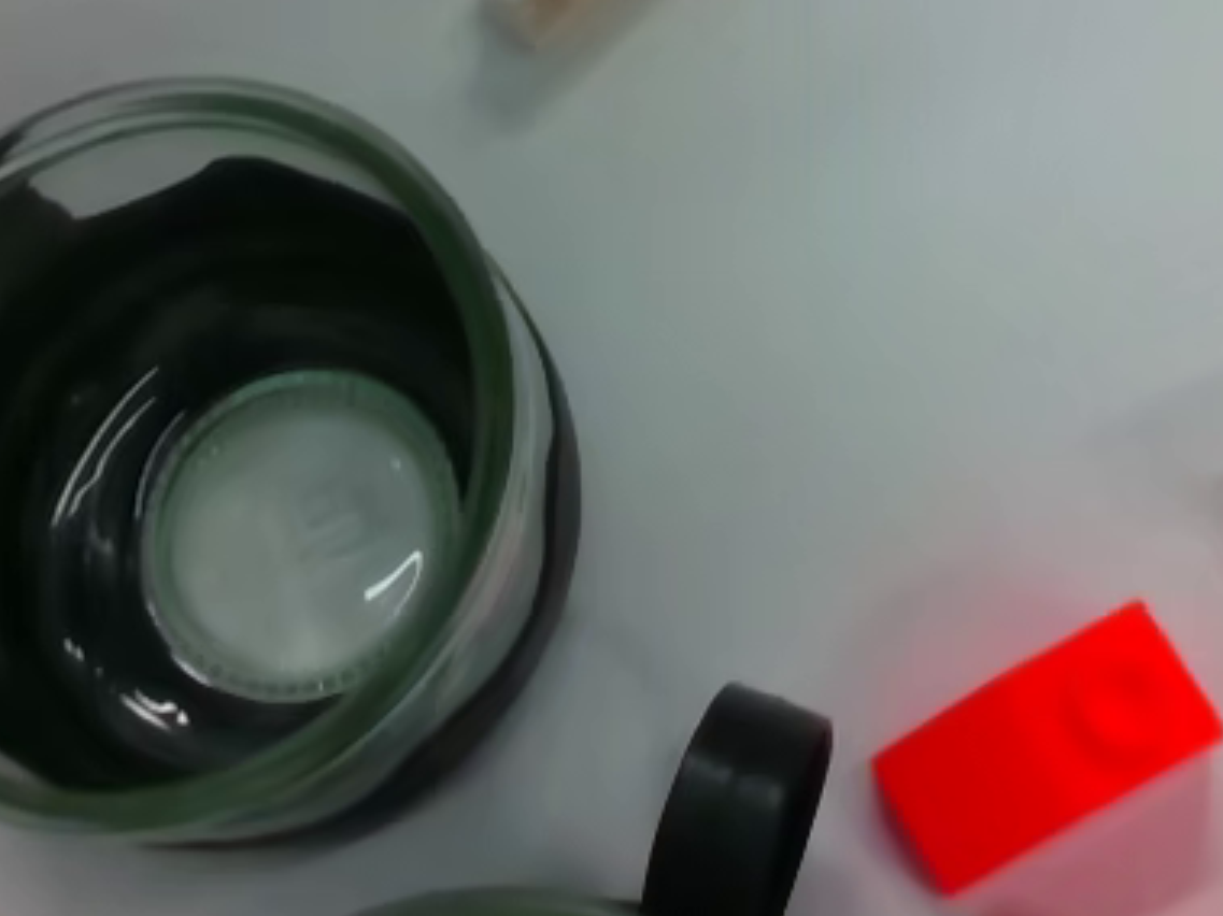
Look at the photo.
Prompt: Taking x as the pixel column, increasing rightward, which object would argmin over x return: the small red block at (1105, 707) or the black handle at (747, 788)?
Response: the black handle

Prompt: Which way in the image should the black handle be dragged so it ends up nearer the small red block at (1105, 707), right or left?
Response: right

